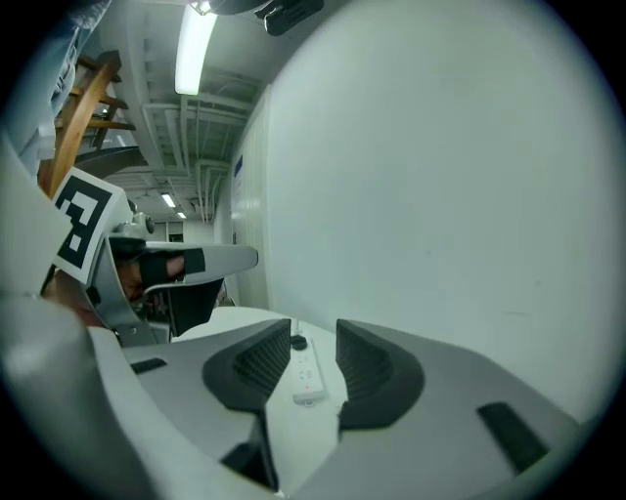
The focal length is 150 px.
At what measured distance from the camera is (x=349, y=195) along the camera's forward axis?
0.36 m

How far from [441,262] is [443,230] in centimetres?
5.3

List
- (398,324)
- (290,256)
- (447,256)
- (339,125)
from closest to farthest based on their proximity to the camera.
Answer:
(447,256) < (398,324) < (339,125) < (290,256)

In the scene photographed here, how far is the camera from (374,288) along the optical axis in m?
0.31

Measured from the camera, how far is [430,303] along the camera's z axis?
219mm

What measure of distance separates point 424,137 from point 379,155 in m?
0.11

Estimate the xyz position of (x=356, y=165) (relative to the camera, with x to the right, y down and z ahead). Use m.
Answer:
(0.108, -0.213, 0.339)

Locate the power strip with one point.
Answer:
(308, 372)

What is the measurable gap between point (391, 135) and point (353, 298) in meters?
0.40

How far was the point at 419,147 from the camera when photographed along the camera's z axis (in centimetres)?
21.7

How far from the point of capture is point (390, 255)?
283 mm

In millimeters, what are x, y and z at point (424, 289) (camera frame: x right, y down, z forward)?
(203, 74, 229)

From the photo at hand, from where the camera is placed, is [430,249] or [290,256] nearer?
[430,249]

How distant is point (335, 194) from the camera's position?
0.40 meters

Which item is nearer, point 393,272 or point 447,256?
point 447,256

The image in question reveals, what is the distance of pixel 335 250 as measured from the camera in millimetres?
406

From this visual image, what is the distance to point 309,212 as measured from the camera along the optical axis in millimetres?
495

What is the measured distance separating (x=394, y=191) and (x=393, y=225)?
0.07 meters
